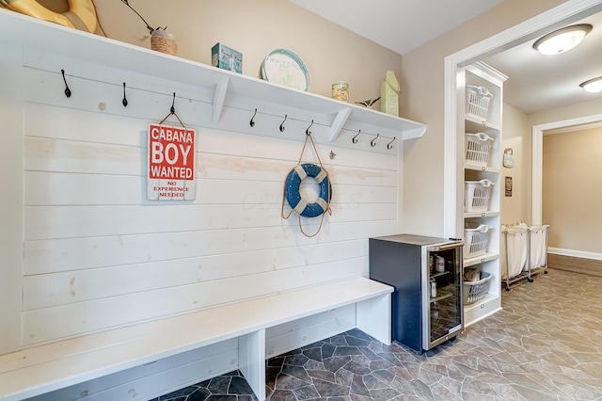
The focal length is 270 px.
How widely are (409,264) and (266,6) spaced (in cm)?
204

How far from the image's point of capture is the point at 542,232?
390 cm

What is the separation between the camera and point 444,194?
220 centimetres

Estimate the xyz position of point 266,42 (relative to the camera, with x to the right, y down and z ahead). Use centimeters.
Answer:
(-23, -106, 179)

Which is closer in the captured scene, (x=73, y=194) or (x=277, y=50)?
(x=73, y=194)

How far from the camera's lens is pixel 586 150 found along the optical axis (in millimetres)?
5000

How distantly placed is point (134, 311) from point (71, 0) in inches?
59.1

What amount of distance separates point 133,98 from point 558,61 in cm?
385

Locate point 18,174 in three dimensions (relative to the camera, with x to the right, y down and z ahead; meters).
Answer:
(-1.23, -0.11, 1.16)

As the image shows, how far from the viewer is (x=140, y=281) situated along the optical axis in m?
1.41

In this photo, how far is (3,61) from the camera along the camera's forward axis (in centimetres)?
113

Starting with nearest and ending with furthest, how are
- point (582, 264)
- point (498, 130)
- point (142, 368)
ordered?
point (142, 368), point (498, 130), point (582, 264)

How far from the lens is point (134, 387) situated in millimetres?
1420

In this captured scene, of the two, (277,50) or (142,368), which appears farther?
(277,50)

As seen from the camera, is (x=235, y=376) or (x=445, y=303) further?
(x=445, y=303)

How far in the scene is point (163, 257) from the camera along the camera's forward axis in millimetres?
1467

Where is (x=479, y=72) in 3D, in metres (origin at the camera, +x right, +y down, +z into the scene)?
(1.68, -1.21, 2.52)

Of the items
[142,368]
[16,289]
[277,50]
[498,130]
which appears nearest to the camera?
[16,289]

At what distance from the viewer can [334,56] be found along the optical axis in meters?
2.13

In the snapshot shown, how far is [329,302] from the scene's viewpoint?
1729mm

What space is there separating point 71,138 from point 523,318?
3.64 metres

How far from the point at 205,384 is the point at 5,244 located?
1.22 metres

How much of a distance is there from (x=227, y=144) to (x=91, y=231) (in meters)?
0.83
